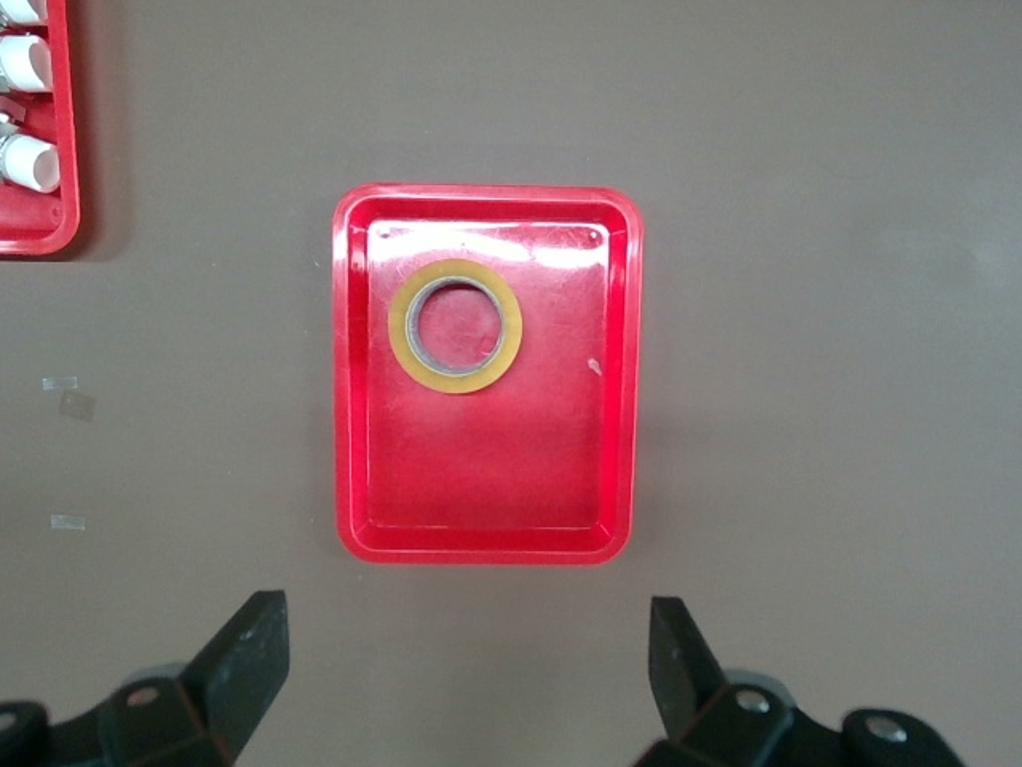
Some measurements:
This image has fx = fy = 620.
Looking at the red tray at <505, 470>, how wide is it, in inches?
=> roughly 10.4in
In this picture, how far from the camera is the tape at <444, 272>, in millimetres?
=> roughly 512mm
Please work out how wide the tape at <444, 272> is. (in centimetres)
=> roughly 11.0cm
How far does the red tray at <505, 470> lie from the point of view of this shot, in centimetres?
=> roughly 58.1cm
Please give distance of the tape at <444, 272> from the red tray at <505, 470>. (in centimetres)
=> roughly 19.3cm
